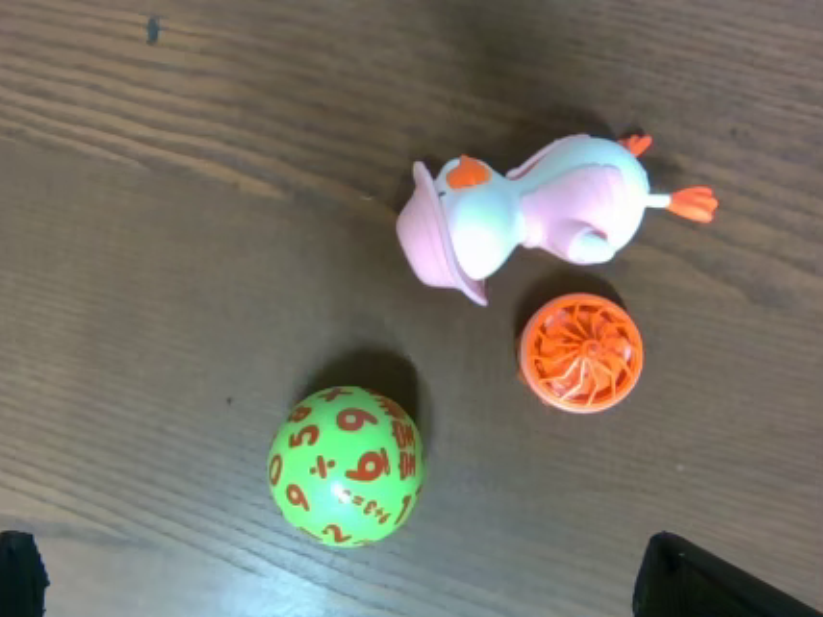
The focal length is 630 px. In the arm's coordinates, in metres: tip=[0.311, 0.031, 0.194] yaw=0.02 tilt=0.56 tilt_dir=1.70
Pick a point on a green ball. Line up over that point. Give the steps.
Green ball: pixel (347, 462)
Spot straight below the gripper: (349, 472)
Gap right in the picture ≈ -0.001 m
Gap up in the picture ≈ 0.004 m
Picture right, in the arm's axes = (cos(yaw), sin(yaw)) = (cos(0.02), sin(0.02)) = (1.000, 0.020)
Picture up, in the arm's axes = (-sin(yaw), cos(yaw)) = (-0.020, 1.000)
Move = gap right × picture right + gap up × picture up = -0.001 × (1.000, 0.020) + 0.004 × (-0.020, 1.000) = (-0.001, 0.004) m
New position = tip + move = (0.311, 0.031) + (-0.001, 0.004) = (0.310, 0.035) m
Length of the move = √((-0.001)² + 0.004²) = 0.004 m
Lined up before moving (within 0.02 m)? 0.004 < 0.02, so yes
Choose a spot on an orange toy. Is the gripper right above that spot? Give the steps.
Orange toy: pixel (581, 345)
Spot straight below the gripper: (349, 472)
Gap right in the picture ≈ 0.099 m
Gap up in the picture ≈ 0.052 m
Picture right, in the arm's axes = (cos(yaw), sin(yaw)) = (cos(0.02), sin(0.02)) = (1.000, 0.020)
Picture up, in the arm's axes = (-sin(yaw), cos(yaw)) = (-0.020, 1.000)
Move = gap right × picture right + gap up × picture up = 0.099 × (1.000, 0.020) + 0.052 × (-0.020, 1.000) = (0.098, 0.054) m
New position = tip + move = (0.311, 0.031) + (0.098, 0.054) = (0.409, 0.085) m
Length of the move = √(0.098² + 0.054²) = 0.112 m
Lined up (within 0.02 m)? 0.112 ≥ 0.02, so no
